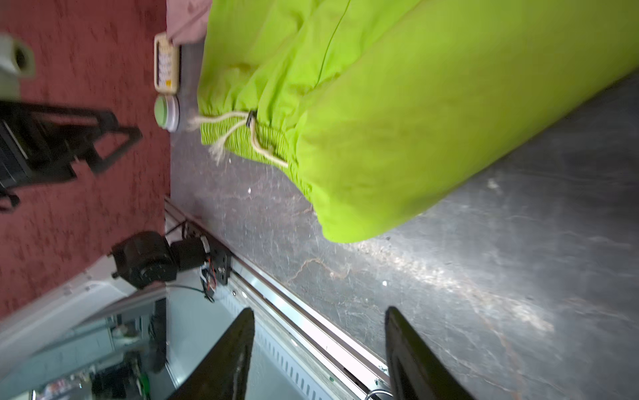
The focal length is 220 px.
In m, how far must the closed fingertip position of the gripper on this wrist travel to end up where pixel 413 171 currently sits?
0.110

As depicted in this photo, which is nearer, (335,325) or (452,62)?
(452,62)

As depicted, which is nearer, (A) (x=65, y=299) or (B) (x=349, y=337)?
(B) (x=349, y=337)

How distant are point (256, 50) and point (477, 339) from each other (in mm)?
384

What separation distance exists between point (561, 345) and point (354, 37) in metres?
0.276

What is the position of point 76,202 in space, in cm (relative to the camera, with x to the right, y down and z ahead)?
(-61.7, 2.0, 57.6)

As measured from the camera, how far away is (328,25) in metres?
0.229

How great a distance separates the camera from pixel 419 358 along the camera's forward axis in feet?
0.218

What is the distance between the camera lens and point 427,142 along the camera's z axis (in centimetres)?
15.0

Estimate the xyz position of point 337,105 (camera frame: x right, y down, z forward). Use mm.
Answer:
(18, -68, 185)

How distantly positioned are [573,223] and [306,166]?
0.183 metres

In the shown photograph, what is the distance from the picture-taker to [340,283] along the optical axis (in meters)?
0.263

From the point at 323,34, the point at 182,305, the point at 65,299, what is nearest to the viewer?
the point at 323,34

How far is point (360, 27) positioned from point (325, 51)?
0.133 ft

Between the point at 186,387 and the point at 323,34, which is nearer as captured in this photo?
the point at 186,387

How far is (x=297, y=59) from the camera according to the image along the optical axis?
0.848 feet

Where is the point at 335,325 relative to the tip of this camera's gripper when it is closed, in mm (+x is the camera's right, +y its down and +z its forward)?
(24, 99, 179)

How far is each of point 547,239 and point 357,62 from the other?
0.179 m

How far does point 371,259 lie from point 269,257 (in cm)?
17.9

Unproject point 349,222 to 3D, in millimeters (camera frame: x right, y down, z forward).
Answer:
(25, 20, 169)

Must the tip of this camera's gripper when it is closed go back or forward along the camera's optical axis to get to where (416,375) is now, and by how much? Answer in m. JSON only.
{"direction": "back", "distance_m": 0.029}

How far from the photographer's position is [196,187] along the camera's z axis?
1.720 ft

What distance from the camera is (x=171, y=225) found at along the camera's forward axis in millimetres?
666

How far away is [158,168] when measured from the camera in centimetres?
68.2

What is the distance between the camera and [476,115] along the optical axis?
13.5cm

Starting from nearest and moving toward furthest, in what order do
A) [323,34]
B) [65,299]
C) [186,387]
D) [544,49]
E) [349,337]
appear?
[186,387]
[544,49]
[323,34]
[349,337]
[65,299]

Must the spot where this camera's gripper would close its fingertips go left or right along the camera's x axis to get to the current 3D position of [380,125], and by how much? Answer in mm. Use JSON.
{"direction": "right", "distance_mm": 49}
